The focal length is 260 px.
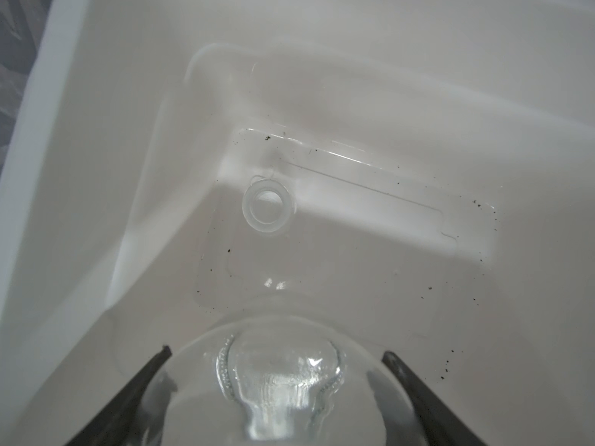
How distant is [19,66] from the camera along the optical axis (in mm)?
263

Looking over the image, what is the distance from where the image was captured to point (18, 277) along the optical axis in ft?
0.282

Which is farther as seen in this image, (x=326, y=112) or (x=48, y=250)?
(x=326, y=112)

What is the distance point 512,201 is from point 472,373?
15.4 cm

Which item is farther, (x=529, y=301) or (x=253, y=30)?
(x=529, y=301)

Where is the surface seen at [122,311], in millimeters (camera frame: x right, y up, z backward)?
(-106, -50, -147)

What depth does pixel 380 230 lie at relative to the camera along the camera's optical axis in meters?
0.263

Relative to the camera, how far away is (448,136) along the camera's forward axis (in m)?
0.189

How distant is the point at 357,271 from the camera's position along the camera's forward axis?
10.30 inches

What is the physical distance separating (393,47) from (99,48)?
130mm

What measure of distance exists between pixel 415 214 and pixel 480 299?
10.1 centimetres

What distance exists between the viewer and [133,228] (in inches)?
5.52

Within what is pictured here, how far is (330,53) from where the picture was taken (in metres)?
0.142

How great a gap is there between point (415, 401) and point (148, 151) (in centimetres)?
15.8

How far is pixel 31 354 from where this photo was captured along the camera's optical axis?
3.85 inches

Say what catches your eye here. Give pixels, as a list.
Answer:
- small ring-mouthed clear glass vessel (268, 207)
- round-bodied clear glass vessel (280, 389)

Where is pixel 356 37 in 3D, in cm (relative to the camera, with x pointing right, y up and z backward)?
(2.8, 8.5, -12.8)

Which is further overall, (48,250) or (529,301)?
(529,301)
